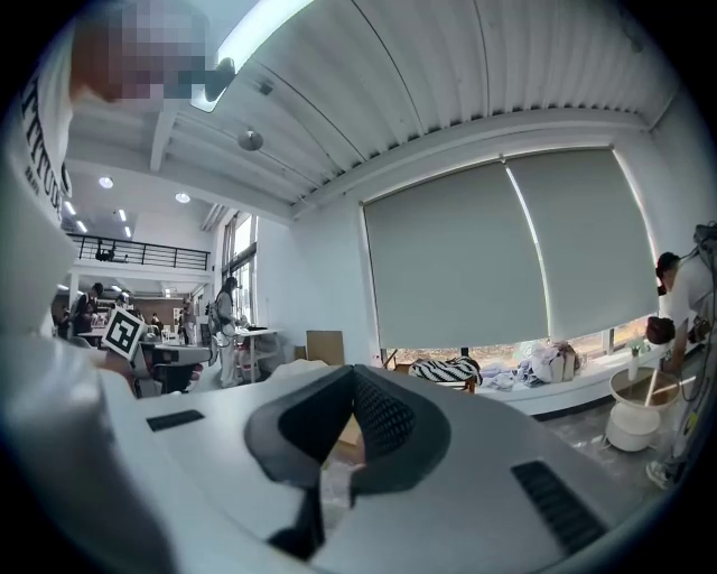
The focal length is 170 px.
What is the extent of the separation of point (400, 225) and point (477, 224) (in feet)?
2.652

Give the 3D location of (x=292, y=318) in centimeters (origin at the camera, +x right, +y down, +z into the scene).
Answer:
(-96.1, 53.9, 240.0)

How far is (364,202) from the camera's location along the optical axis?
2050 mm

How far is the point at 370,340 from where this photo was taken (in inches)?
68.74

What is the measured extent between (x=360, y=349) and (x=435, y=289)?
39.85 inches

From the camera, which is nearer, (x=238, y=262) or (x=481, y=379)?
(x=481, y=379)

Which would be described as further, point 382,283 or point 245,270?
point 245,270

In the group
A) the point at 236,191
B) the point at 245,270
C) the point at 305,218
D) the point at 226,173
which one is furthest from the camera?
the point at 245,270

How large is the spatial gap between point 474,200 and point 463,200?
0.371 feet

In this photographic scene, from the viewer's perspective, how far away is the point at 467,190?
141.9 cm

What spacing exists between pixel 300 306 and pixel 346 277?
34.71 inches

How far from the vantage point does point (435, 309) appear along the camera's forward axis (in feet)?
5.163

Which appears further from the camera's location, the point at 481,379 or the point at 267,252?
the point at 267,252

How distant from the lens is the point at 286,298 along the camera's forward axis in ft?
8.215

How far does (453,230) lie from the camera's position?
59.42 inches

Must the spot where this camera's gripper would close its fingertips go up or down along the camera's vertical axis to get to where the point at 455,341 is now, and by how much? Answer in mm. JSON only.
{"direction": "down", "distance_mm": 511}

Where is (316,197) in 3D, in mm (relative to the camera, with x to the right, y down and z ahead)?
(-560, -1170, 2140)

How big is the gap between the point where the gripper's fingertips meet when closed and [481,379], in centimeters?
143.7

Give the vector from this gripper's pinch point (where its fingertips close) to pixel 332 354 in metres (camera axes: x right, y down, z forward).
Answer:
(-0.299, 0.825, 1.846)

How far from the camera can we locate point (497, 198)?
1262 mm

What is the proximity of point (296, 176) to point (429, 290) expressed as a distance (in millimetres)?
2069

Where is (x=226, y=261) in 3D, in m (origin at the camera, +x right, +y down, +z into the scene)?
(-4.493, -0.730, 4.947)

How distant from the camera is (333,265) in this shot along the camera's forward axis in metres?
2.040

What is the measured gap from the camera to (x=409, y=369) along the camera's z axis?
1.339 meters

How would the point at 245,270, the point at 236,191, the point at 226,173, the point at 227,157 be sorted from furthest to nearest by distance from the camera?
the point at 245,270 → the point at 236,191 → the point at 226,173 → the point at 227,157

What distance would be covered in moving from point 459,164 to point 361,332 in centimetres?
208.2

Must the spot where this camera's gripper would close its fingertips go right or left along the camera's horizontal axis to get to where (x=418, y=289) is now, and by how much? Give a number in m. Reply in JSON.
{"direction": "right", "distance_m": 0.638}
